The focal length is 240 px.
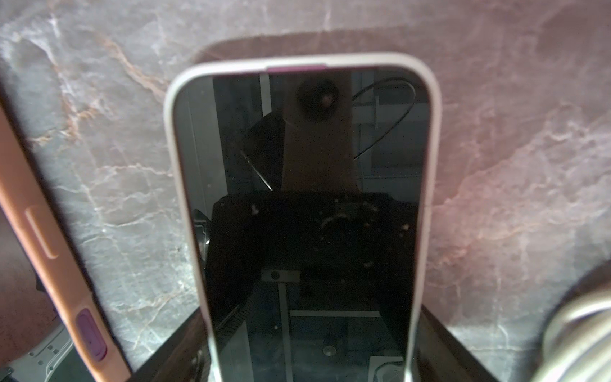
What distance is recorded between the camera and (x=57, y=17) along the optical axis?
0.226ft

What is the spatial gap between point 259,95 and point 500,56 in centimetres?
7.1

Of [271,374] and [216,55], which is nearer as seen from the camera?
[216,55]

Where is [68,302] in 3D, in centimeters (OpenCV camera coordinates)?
(-8.3, 3.7, 8.7)

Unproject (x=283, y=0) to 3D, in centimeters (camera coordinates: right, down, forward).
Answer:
(-0.6, -5.0, 6.6)

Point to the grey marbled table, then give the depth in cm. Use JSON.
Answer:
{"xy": [526, 119], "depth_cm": 7.4}

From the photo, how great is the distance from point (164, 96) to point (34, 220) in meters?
0.06

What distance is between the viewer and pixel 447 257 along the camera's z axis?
3.53 inches

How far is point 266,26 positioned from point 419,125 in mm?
52

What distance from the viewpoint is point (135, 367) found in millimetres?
110

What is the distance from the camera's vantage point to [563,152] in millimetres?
77

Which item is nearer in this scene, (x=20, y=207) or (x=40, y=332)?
(x=20, y=207)

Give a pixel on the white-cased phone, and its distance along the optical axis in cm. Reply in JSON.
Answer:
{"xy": [302, 194], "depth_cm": 7.6}

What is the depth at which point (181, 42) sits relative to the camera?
70 mm

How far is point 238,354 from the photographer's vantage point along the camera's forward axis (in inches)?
3.57

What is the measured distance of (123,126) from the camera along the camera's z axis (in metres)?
0.08

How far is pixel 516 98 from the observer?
0.237ft

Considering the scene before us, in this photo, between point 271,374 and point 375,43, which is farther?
point 271,374

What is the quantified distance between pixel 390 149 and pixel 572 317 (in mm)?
92
